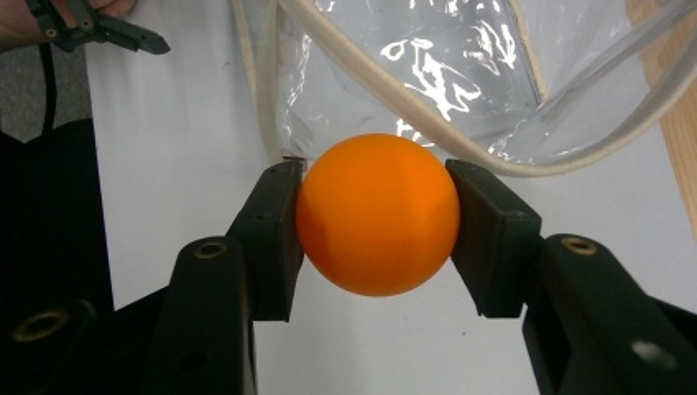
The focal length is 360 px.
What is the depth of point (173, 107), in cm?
32.4
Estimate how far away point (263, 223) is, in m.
0.078
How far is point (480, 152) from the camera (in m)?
0.094
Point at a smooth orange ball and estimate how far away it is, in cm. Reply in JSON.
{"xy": [377, 214], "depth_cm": 8.8}
